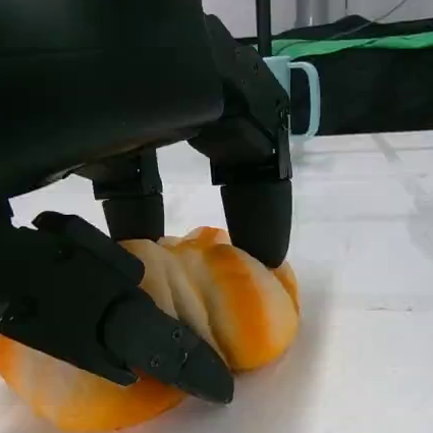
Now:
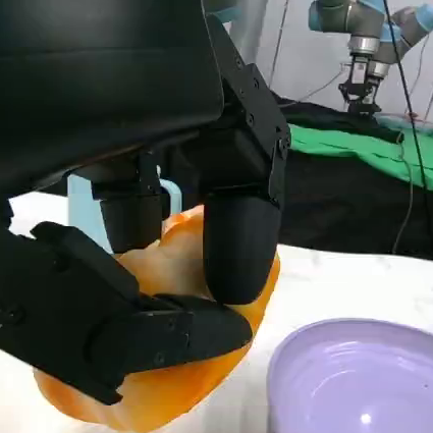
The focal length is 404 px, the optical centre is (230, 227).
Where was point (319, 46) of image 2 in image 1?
out of view
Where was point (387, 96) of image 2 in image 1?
out of view
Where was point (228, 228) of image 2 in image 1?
moved
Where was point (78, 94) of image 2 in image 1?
on the gripper
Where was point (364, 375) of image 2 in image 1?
out of view
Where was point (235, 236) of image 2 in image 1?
moved
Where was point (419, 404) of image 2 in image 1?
out of view
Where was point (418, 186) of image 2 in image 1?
out of view
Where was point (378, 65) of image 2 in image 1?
out of view
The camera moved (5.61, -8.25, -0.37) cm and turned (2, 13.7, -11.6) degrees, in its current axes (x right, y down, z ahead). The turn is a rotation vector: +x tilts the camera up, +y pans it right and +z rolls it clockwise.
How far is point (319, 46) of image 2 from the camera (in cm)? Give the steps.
In image 1: out of view, so can't triangulate
Depth ≈ 188.7 cm
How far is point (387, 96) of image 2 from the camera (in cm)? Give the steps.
In image 1: out of view, so can't triangulate
Depth ≈ 194.3 cm
